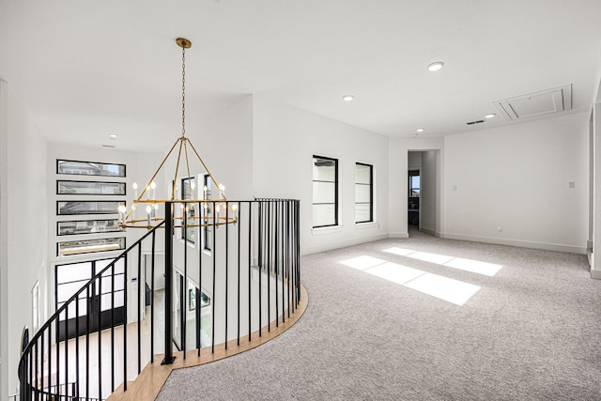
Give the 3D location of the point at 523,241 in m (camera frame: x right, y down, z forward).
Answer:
(4.73, 0.88, 5.75)

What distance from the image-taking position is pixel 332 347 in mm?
2047

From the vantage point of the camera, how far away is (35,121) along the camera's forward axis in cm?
545

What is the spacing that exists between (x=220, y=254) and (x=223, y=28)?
3676 millimetres

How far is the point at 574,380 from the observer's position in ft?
5.53

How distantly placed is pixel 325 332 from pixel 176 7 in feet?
9.79

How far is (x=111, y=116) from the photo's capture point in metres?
5.26

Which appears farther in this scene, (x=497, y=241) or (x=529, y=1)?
(x=497, y=241)

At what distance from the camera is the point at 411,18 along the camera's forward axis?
7.86 feet

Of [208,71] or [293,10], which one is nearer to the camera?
[293,10]

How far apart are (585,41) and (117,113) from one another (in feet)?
21.9

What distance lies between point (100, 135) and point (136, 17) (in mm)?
5741

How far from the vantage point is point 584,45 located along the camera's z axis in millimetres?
2818

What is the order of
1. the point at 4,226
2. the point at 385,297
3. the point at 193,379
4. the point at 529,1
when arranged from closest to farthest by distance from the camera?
1. the point at 193,379
2. the point at 529,1
3. the point at 385,297
4. the point at 4,226

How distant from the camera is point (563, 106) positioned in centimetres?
462

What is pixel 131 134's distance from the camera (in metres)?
6.78

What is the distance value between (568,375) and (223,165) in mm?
4811

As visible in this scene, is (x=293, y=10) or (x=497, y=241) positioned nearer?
(x=293, y=10)

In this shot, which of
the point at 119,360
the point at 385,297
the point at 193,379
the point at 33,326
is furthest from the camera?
the point at 119,360

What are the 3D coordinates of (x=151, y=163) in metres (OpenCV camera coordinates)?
(-5.19, -1.28, 9.45)

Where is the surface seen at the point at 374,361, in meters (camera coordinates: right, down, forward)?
(0.51, 1.12, 1.89)

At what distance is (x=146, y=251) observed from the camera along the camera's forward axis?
10.0 meters

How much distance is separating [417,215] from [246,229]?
7634 mm
